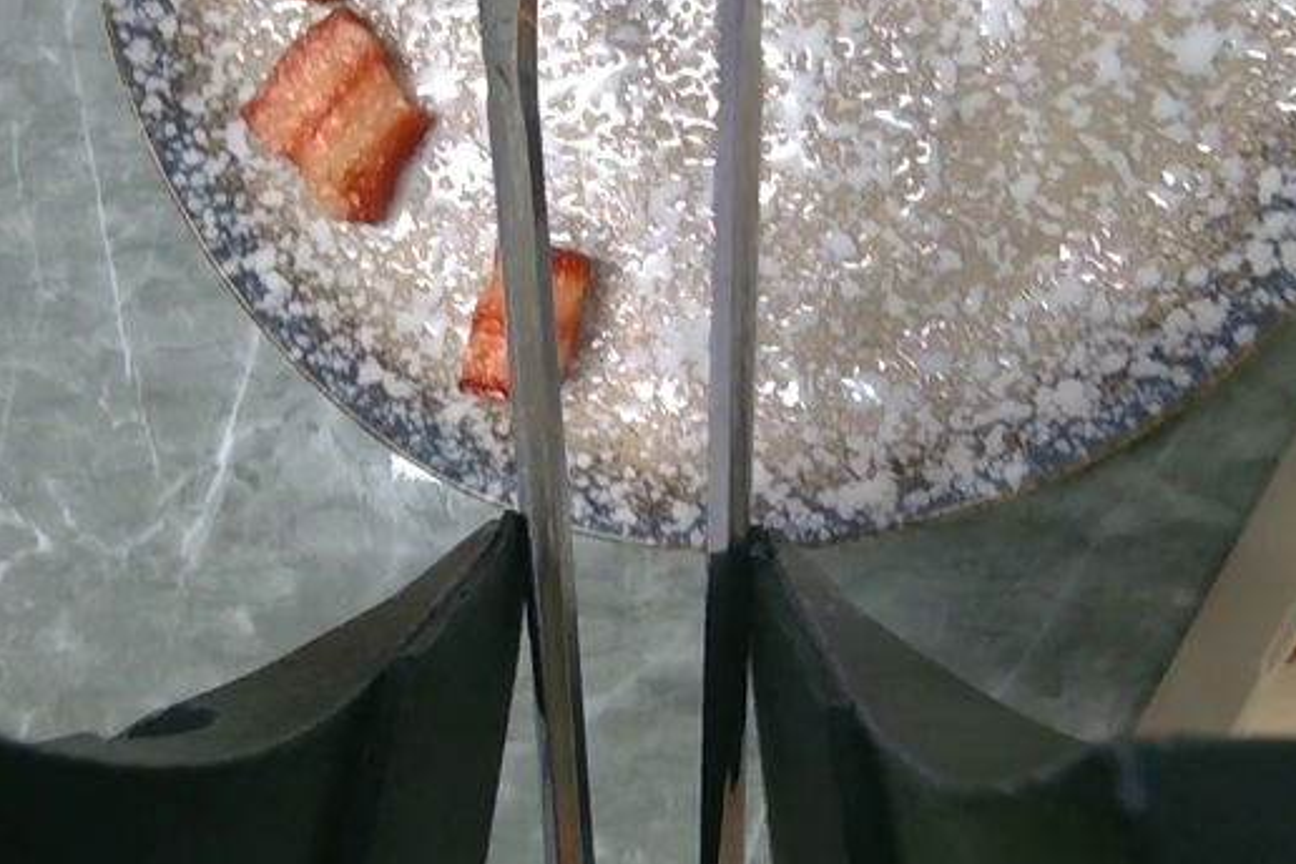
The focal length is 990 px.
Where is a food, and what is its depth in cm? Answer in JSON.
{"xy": [330, 109], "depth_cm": 21.2}
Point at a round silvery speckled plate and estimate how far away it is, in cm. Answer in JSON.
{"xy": [1106, 71], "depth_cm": 19.1}
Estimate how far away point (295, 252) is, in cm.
22.5
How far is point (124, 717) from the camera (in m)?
0.280
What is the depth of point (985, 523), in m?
0.220
